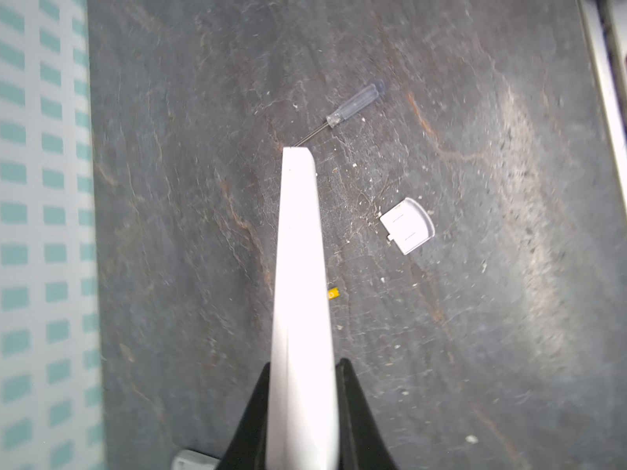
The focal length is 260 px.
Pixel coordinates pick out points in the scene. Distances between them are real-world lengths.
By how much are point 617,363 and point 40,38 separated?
0.892m

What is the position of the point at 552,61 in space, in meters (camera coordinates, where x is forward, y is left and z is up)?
(0.266, -0.240, 0.164)

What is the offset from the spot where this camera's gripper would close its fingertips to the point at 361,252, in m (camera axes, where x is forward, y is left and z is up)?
(0.223, -0.062, 0.030)

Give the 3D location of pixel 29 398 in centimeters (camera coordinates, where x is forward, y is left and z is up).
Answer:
(38.8, 42.6, -22.9)

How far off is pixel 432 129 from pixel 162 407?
52.5 centimetres

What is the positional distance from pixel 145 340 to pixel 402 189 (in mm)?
439

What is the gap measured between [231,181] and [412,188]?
0.245m

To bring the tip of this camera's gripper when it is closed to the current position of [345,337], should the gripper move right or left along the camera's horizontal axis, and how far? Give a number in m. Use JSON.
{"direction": "right", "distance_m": 0.041}

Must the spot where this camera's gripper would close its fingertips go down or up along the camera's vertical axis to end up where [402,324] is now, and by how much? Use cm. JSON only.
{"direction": "down", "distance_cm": 4.7}

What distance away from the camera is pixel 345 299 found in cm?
32.3

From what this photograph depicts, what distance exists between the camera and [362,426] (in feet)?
0.217

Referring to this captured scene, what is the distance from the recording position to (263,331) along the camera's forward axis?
0.356m

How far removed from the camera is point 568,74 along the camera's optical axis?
262 mm

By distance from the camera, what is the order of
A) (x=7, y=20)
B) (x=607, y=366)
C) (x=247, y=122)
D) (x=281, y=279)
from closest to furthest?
(x=281, y=279) → (x=607, y=366) → (x=247, y=122) → (x=7, y=20)

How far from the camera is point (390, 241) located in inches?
12.17

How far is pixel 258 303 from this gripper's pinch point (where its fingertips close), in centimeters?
27.5

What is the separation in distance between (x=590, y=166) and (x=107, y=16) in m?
0.748

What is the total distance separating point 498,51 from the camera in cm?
28.0

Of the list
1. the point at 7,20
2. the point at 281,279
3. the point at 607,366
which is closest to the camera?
the point at 281,279

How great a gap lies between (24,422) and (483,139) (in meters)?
0.707

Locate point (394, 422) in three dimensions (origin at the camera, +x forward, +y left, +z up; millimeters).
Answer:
(305, -91, -197)

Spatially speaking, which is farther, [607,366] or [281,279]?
[607,366]

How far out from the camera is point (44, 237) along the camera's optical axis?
421 millimetres

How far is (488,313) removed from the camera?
0.917 ft

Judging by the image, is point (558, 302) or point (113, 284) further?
point (113, 284)

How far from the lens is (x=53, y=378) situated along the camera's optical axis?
415mm

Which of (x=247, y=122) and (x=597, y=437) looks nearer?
(x=597, y=437)
